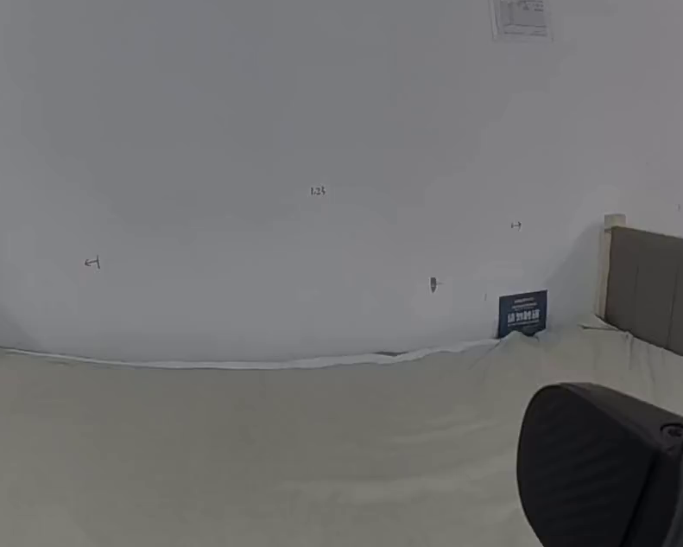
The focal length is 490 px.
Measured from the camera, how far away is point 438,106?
4.424 ft

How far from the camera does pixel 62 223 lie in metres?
1.239

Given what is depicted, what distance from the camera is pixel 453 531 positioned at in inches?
27.06

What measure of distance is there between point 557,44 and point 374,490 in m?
1.364

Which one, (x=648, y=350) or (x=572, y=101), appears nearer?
(x=648, y=350)

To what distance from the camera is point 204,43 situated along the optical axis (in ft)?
3.914

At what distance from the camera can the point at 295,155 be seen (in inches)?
51.50

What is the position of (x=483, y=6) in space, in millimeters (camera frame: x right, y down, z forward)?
(466, -772, 1307)

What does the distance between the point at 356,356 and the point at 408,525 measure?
68.9 cm

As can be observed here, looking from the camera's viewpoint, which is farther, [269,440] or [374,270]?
[374,270]

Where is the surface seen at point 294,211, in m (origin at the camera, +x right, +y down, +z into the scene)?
(-0.130, -0.170, 1.341)

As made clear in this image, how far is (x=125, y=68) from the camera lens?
1170 mm

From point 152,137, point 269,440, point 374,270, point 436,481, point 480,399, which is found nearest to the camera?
point 436,481

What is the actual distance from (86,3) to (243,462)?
1.253 metres

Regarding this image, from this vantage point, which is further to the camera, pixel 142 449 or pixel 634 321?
pixel 634 321

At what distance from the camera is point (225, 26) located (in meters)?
1.192

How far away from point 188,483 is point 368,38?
3.866ft

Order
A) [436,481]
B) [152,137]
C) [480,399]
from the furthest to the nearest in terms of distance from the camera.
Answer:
[152,137]
[480,399]
[436,481]

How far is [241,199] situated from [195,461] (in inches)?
28.52

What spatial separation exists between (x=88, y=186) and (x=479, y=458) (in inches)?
46.20

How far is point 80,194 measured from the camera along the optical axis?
1.230 metres

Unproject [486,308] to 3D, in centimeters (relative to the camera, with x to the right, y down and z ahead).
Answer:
(45.0, 12.0, 151.3)

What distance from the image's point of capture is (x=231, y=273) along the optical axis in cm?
135.0
